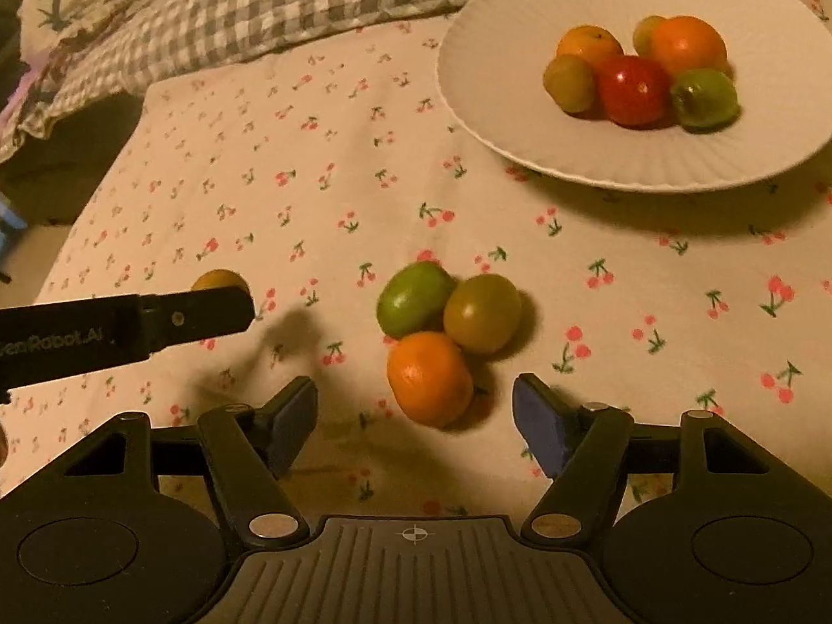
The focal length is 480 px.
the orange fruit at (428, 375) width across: 3 cm
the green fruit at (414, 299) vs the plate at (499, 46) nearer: the green fruit
